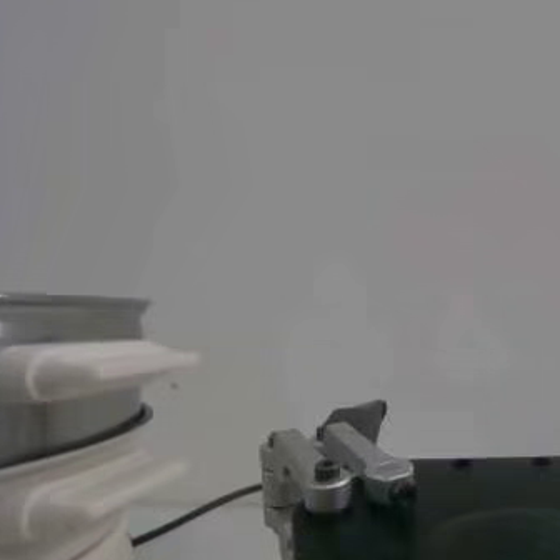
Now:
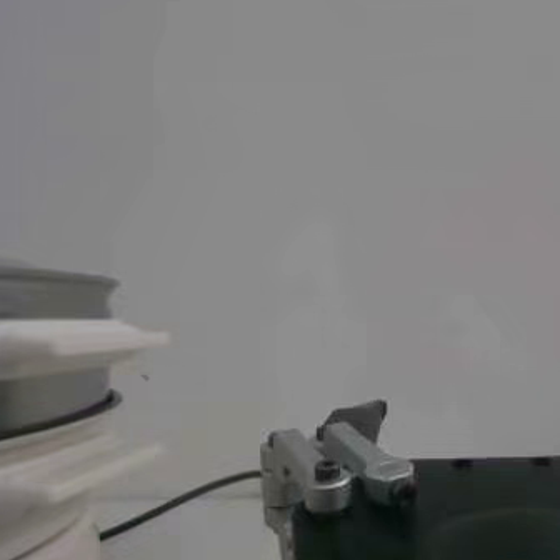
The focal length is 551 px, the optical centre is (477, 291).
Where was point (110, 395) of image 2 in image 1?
[142, 410]
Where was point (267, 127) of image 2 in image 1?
[290, 143]
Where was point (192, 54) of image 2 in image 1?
[218, 73]
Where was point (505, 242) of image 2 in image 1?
[523, 254]
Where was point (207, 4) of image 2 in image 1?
[232, 24]
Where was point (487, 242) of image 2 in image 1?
[505, 254]
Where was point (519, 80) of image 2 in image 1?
[536, 94]
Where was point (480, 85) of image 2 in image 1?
[498, 99]
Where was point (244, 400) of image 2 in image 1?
[267, 410]
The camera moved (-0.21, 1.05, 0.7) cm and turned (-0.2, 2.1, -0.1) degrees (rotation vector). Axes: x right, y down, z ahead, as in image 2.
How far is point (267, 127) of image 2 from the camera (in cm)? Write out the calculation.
Match in image 1: (290, 143)
Lens distortion: small
Without the rotation = (290, 143) rotated by (0.2, -2.1, 0.1) degrees = (267, 139)
Disparity in y = 139 − 127 = 12 px
Pixels from centre = 139 − 291 = -152 px
Depth = (focal length × move down − pixels from centre × move ahead) ÷ disparity = (551 × 1.05 − (-152) × 0.7) ÷ 12 = (578.55 − (-106.4)) ÷ 12 = 684.95 ÷ 12 = 57.1 cm
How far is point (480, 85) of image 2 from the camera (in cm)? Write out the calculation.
Match in image 1: (498, 99)
Lens distortion: small
Without the rotation = (498, 99) rotated by (0.2, -2.1, 0.1) degrees = (478, 97)
Disparity in y = 97 − 85 = 12 px
Pixels from centre = 97 − 291 = -194 px
Depth = (focal length × move down − pixels from centre × move ahead) ÷ disparity = (551 × 1.05 − (-194) × 0.7) ÷ 12 = (578.55 − (-135.8)) ÷ 12 = 714.35 ÷ 12 = 59.5 cm
